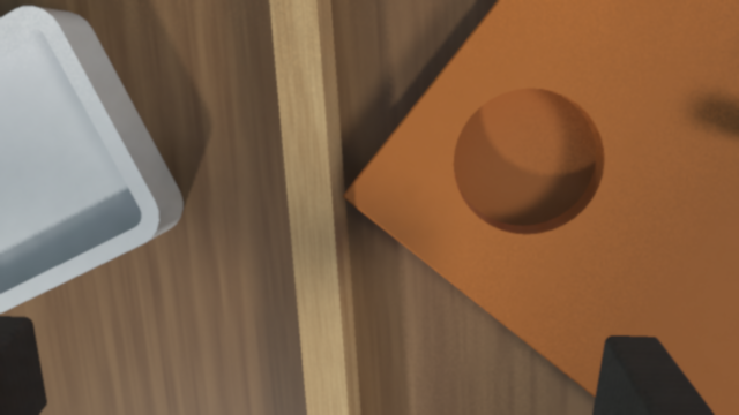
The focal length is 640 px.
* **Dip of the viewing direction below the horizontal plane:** 76 deg
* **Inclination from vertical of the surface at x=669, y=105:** 90 deg
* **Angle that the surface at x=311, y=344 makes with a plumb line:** 90 deg
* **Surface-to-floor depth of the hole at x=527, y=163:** 0.9 cm
